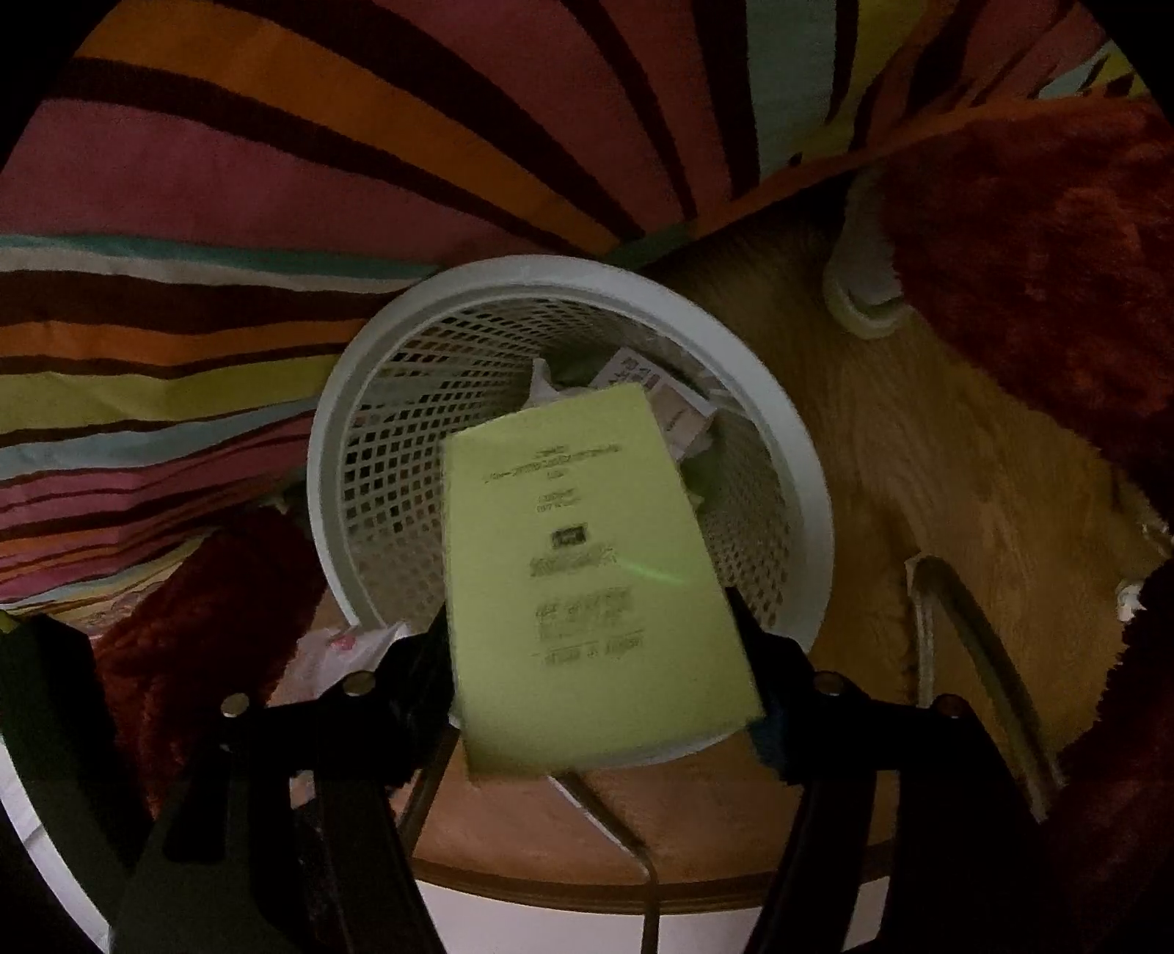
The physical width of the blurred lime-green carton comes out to 5.7 centimetres.
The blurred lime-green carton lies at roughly 9.3 centimetres from the camera.
